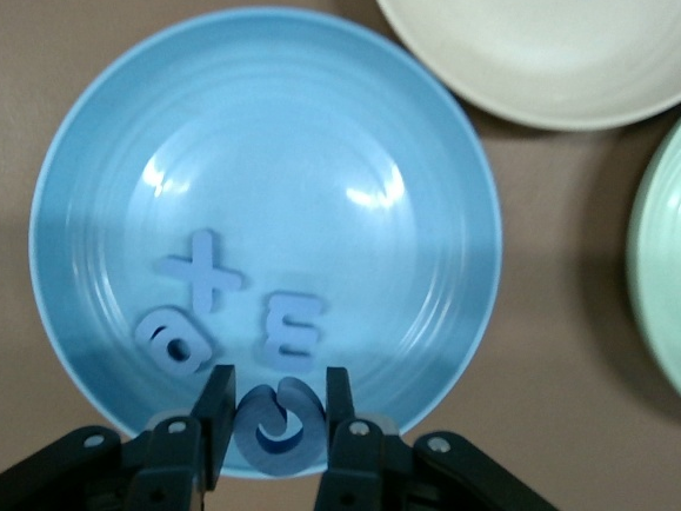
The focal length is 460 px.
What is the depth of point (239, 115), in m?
0.207
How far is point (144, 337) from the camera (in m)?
0.207
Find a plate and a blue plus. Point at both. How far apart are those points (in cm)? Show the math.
Plate: at (266, 181), depth ≈ 21.0 cm
Blue plus: at (206, 278), depth ≈ 20.8 cm
Offset in the image plane ≈ 5.2 cm
Depth offset = 21.0 - 20.8 = 0.2 cm
Total distance = √(offset in the image plane² + depth offset²) = √(5.2² + 0.2²) = 5.2 cm
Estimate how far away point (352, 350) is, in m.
0.216
